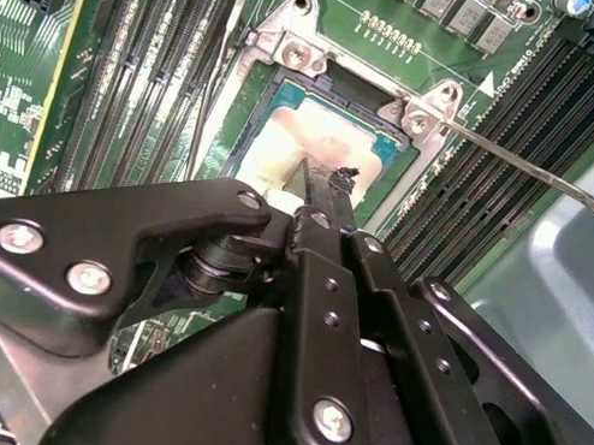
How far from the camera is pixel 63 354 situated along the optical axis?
0.213 ft

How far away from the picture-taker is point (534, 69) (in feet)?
0.504

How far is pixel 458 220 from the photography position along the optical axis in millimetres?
184

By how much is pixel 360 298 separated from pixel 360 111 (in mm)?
70

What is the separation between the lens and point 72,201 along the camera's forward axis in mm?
79

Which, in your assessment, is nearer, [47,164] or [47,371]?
[47,371]

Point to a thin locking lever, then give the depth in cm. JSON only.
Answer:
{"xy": [539, 174], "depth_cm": 11.6}

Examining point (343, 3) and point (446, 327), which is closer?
point (446, 327)

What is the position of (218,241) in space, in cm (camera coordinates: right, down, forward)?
(-1.7, 0.4, 10.4)

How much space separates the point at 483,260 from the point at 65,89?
0.163 m

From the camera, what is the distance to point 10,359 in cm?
6.1

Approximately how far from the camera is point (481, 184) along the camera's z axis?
0.173 metres

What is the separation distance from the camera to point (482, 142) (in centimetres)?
13.7

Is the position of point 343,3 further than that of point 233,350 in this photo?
Yes

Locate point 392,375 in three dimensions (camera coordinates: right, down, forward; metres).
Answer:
(0.018, 0.028, 0.089)

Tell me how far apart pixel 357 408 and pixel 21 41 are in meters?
0.148

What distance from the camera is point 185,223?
0.303 ft

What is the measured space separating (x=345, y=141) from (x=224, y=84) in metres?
0.044
